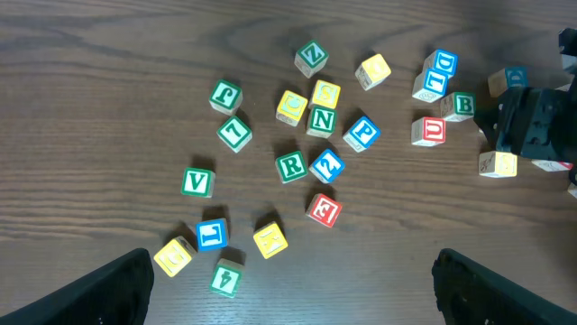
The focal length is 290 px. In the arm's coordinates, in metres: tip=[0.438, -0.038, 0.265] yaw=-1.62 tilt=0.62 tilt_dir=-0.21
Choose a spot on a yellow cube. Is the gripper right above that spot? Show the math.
Yellow cube: pixel (269, 237)
Spot straight below the gripper: (264, 225)
Gap right in the picture ≈ 0.006 m
Gap up in the picture ≈ -0.013 m
Picture right, in the arm's axes = (cos(yaw), sin(yaw)) = (cos(-1.62), sin(-1.62)) = (-0.049, -0.999)
Picture up, in the arm's axes = (-sin(yaw), cos(yaw)) = (0.999, -0.049)
Move = gap right × picture right + gap up × picture up = 0.006 × (-0.049, -0.999) + (-0.013) × (0.999, -0.049) = (-0.013, -0.005) m
New position = tip + move = (0.438, -0.038) + (-0.013, -0.005) = (0.425, -0.043) m
Length of the move = √((-0.013)² + (-0.005)²) = 0.014 m
Lined up (within 0.02 m)? 0.014 < 0.02, so yes
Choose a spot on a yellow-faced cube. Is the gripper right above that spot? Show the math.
Yellow-faced cube: pixel (175, 255)
Spot straight below the gripper: (264, 225)
Gap right in the picture ≈ -0.096 m
Gap up in the picture ≈ -0.033 m
Picture right, in the arm's axes = (cos(yaw), sin(yaw)) = (cos(-1.62), sin(-1.62)) = (-0.049, -0.999)
Picture up, in the arm's axes = (-sin(yaw), cos(yaw)) = (0.999, -0.049)
Move = gap right × picture right + gap up × picture up = -0.096 × (-0.049, -0.999) + (-0.033) × (0.999, -0.049) = (-0.028, 0.098) m
New position = tip + move = (0.438, -0.038) + (-0.028, 0.098) = (0.410, 0.060) m
Length of the move = √((-0.028)² + 0.098²) = 0.102 m
Lined up (within 0.02 m)? 0.102 ≥ 0.02, so no
